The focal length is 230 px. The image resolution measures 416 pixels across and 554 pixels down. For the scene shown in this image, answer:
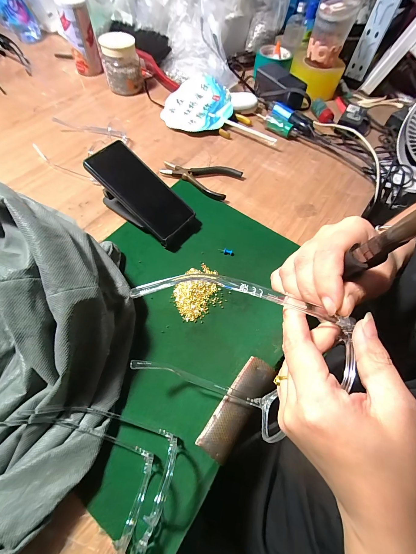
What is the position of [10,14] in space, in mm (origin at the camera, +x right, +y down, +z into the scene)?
(-516, -678, 668)

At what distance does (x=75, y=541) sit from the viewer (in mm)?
198

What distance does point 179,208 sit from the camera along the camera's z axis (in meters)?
0.376

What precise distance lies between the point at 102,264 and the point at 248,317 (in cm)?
20.1

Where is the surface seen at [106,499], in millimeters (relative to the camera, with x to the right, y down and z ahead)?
(-100, 222, 213)

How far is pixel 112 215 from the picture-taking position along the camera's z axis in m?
0.401

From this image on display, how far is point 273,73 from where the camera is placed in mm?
569

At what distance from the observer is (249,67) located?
669 millimetres

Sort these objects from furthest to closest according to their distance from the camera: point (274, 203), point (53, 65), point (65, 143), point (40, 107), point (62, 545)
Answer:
1. point (53, 65)
2. point (40, 107)
3. point (65, 143)
4. point (274, 203)
5. point (62, 545)

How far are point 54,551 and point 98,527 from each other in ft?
0.129

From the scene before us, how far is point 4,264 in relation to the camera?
0.215 meters

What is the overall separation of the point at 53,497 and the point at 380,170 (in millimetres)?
678

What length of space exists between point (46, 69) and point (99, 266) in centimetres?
69.6

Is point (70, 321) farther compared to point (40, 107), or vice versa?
point (40, 107)

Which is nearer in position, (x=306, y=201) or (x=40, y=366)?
(x=40, y=366)

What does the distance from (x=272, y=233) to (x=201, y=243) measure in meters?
0.119

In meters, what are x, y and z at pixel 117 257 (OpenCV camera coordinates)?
(-0.131, -0.026, 0.343)

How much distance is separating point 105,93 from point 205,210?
0.440 m

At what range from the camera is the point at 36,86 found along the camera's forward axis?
1.964 ft

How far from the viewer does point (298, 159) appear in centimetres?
49.6

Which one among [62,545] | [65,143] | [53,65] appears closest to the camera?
[62,545]

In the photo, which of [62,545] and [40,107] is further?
[40,107]

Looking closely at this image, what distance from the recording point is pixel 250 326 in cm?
31.3
